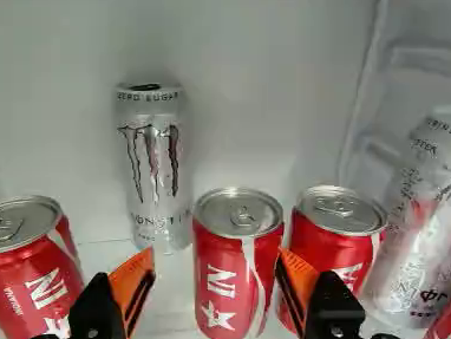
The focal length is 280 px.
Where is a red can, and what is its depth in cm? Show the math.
Position in the image: (237, 268)
Edges: (194, 266), (274, 266)
Apparent size = 274 - 194 = 80 px
Physical size: about 5.0 cm
Distance from the camera = focal length * physical size / apparent size = 280 * 5.0 / 80 = 17.5 cm
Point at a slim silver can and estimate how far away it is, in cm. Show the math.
Position in the image: (156, 167)
Edges: (126, 170), (189, 165)
Apparent size = sqrt((189 - 126)^2 + (170 - 165)^2) = 63 px
Physical size: about 5.3 cm
Distance from the camera = focal length * physical size / apparent size = 280 * 5.3 / 63 = 23.6 cm
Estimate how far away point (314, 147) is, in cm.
31.6
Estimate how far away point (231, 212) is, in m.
0.172
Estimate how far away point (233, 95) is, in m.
0.272
